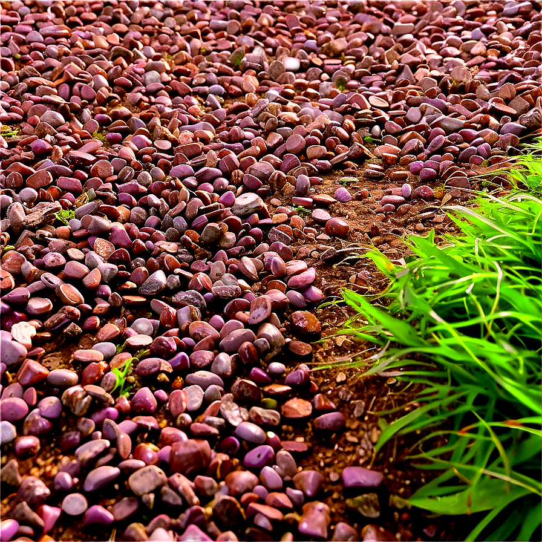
How long would a straight line from the green sprout in gravel seen at (123,377) to pixel (197,393) be? roughly 8.3 cm
Let me know the depth of pixel (230,339). roughly 90.8 cm
what is distance of pixel (362,375) to the camera roughly 84.2 cm
Is the green sprout in gravel seen at (123,377) nearer than 60 cm to the camera or not? (yes/no) no
Tell me the distance from the viewpoint to pixel (137,418). roughly 82.8 cm
